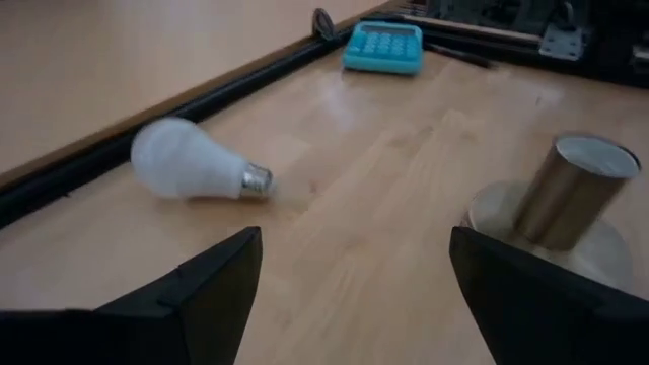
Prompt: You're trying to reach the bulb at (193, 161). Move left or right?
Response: left

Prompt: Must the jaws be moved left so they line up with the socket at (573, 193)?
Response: No

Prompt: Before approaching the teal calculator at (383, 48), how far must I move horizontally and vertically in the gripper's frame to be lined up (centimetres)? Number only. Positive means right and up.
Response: (6.7, 7.9)

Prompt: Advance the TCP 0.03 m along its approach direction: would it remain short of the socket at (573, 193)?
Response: Yes

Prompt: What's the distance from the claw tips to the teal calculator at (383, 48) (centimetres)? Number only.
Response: 40.7

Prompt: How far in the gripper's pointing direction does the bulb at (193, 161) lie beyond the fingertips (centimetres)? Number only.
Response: 12.7

